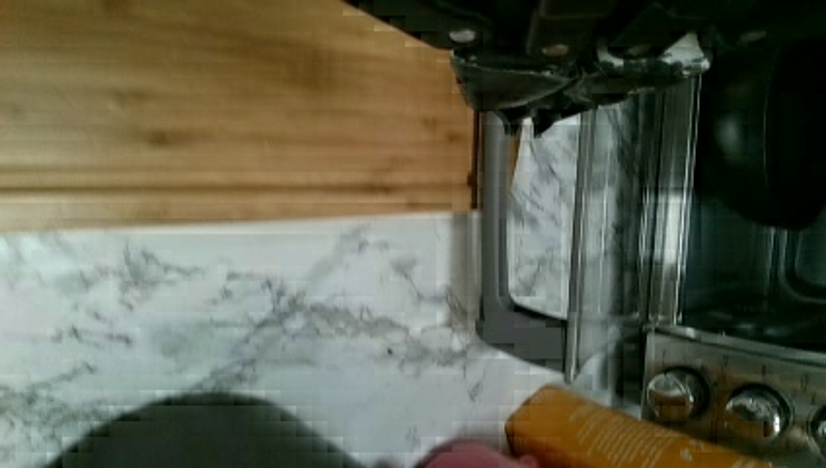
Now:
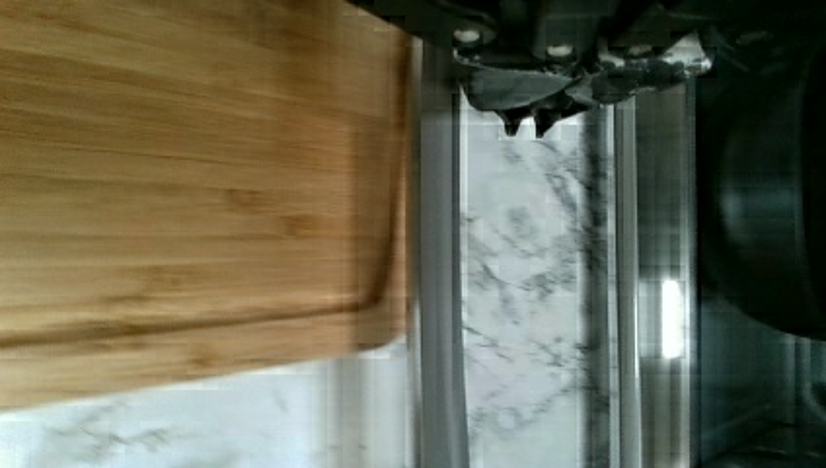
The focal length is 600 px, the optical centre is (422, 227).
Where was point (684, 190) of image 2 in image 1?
[692, 120]
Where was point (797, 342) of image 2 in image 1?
[780, 237]
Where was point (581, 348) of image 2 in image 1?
[616, 226]
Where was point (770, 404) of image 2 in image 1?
[752, 281]
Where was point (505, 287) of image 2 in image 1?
[562, 182]
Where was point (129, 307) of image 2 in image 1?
[383, 174]
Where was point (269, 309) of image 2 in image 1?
[440, 181]
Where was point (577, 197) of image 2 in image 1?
[617, 123]
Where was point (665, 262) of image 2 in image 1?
[674, 169]
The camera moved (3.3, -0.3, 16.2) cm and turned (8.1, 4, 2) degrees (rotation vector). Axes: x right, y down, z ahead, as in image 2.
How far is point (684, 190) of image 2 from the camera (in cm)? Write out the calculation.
In image 1: (692, 120)
Lens distortion: small
Corrected for the turn = (692, 120) rotated by (-8.1, -4, -2) degrees = (637, 199)
Parallax in x = 637 − 684 = -47 px
Pixels from centre = 637 − 422 = 215 px
Depth = (focal length × move right − pixels from centre × move ahead) ÷ parallax = (600 × 3.3 − 215 × 16.2) ÷ (-47) = (1980 − 3483) ÷ (-47) = -1503 ÷ (-47) = 32.0 cm
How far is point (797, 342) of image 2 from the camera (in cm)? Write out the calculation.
In image 1: (780, 237)
Lens distortion: small
Corrected for the turn = (780, 237) rotated by (-8.1, -4, -2) degrees = (730, 309)
Parallax in x = 730 − 797 = -67 px
Pixels from centre = 730 − 422 = 308 px
Depth = (focal length × move right − pixels from centre × move ahead) ÷ parallax = (600 × 3.3 − 308 × 16.2) ÷ (-67) = (1980 − 4989.6) ÷ (-67) = -3009.6 ÷ (-67) = 44.9 cm
